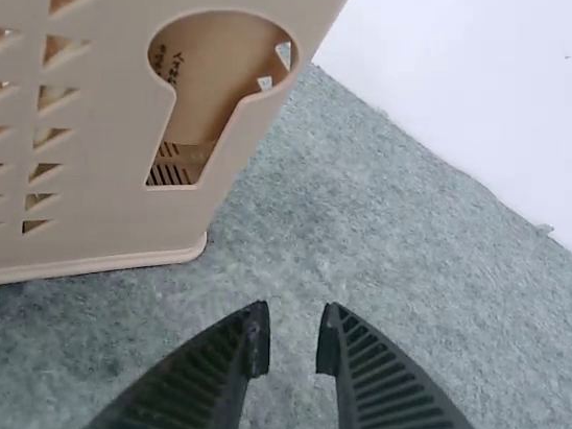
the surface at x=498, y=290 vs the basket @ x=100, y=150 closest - the basket @ x=100, y=150
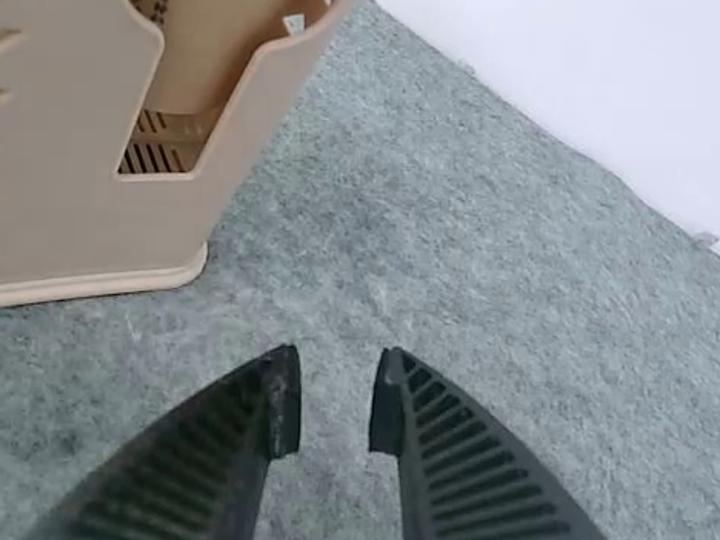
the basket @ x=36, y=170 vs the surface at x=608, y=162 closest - the basket @ x=36, y=170
